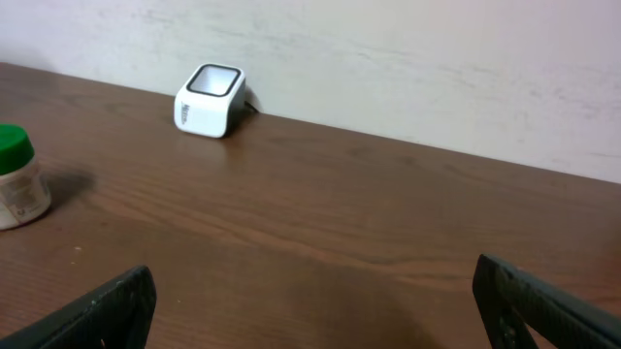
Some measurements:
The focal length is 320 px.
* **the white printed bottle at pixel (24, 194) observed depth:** 11.4 inches.
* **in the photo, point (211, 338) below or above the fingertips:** Below.
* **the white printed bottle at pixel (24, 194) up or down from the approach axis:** Down.
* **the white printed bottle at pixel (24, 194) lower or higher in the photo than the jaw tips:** Higher.
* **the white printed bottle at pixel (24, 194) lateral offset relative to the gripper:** Left: 10.4 inches.
